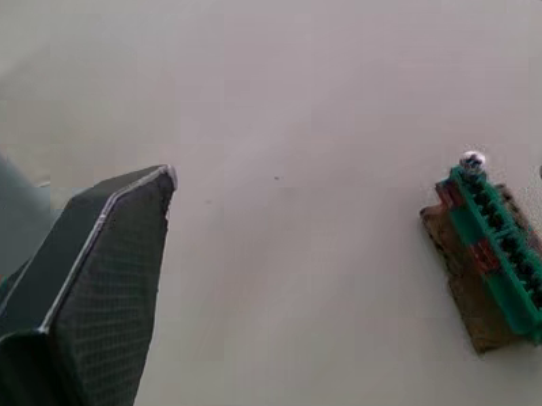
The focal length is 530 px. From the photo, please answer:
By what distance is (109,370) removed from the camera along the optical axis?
0.237 ft

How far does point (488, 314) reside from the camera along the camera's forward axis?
136 millimetres

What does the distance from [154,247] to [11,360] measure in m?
0.035

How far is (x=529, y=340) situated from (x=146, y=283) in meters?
0.097

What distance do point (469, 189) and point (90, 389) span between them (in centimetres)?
11.1

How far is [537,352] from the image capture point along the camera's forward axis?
13.1 cm

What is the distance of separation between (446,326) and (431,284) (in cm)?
1.2

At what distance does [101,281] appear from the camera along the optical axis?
0.069 m

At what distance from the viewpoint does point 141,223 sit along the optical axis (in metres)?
0.086

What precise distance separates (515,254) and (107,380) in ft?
0.335

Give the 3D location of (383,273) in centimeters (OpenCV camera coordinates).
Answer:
(3.2, 2.0, 15.1)

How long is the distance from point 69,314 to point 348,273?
3.95 inches

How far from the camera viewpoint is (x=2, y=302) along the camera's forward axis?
6.4 cm

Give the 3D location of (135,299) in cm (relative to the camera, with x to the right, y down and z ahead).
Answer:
(-2.0, 1.4, 8.2)

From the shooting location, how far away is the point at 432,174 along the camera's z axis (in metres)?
0.165

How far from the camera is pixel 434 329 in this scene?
0.140m

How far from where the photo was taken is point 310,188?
168 mm

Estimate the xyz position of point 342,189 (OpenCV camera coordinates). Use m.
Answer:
(0.023, -0.004, 0.167)
